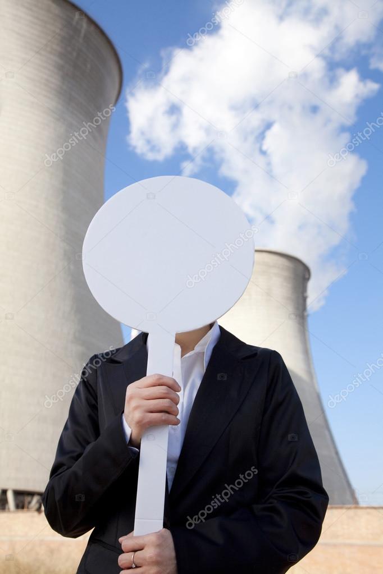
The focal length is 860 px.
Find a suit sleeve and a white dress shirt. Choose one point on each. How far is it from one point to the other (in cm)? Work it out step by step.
Suit sleeve: at (85, 462), depth ≈ 165.9 cm
White dress shirt: at (187, 393), depth ≈ 179.0 cm
Gap in the image plane ≈ 22.7 cm
Depth gap = 179.0 - 165.9 = 13.1 cm
Distance = √(gap in the image plane² + depth gap²) = √(22.7² + 13.1²) = 26.2 cm
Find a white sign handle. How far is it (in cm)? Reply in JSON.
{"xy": [153, 444], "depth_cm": 155.3}
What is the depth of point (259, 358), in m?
1.824
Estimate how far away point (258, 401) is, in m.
1.742
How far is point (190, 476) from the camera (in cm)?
166.9
